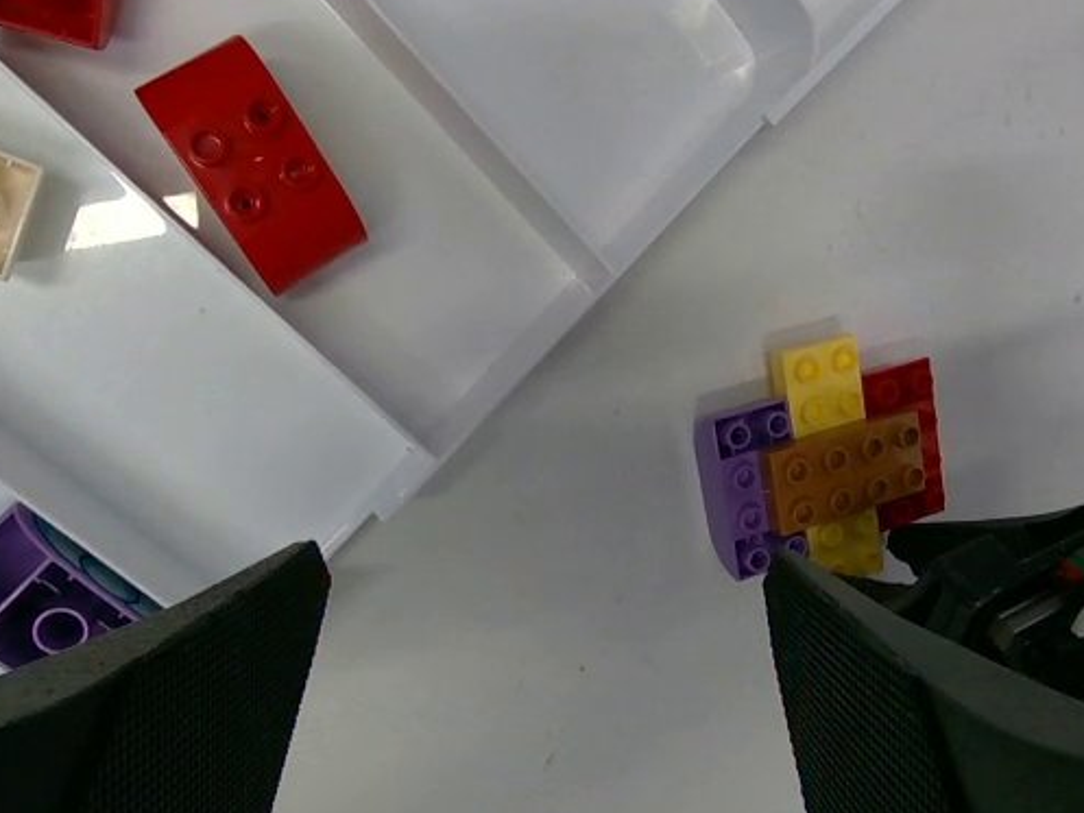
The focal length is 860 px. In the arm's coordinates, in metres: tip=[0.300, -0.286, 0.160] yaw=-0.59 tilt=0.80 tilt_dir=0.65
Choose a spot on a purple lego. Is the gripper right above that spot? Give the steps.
Purple lego: at (22, 596)
Where the gripper would land: (431, 465)
Offset right in the picture: about -0.110 m
Offset up in the picture: about -0.029 m
Picture right, in the arm's axes = (cos(yaw), sin(yaw)) = (cos(-0.59), sin(-0.59)) = (0.831, -0.556)
Picture up, in the arm's axes = (-sin(yaw), cos(yaw)) = (0.556, 0.831)
Move = offset right * picture right + offset up * picture up = -0.110 * (0.831, -0.556) + (-0.029) * (0.556, 0.831) = (-0.108, 0.037) m
New position = tip + move = (0.300, -0.286) + (-0.108, 0.037) = (0.192, -0.249) m
Length of the move = sqrt((-0.108)^2 + 0.037^2) = 0.114 m
Lined up (within 0.02 m)? 0.114 >= 0.02, so no
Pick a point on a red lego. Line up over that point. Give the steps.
Red lego: at (221, 110)
Where the gripper would land: (431, 465)
Offset right in the picture: about -0.055 m
Offset up in the picture: about 0.097 m
Picture right, in the arm's axes = (cos(yaw), sin(yaw)) = (cos(-0.59), sin(-0.59)) = (0.831, -0.556)
Picture up, in the arm's axes = (-sin(yaw), cos(yaw)) = (0.556, 0.831)
Move = offset right * picture right + offset up * picture up = -0.055 * (0.831, -0.556) + 0.097 * (0.556, 0.831) = (0.008, 0.111) m
New position = tip + move = (0.300, -0.286) + (0.008, 0.111) = (0.308, -0.175) m
Length of the move = sqrt(0.008^2 + 0.111^2) = 0.111 m
Lined up before moving (within 0.02 m)? 0.111 >= 0.02, so no
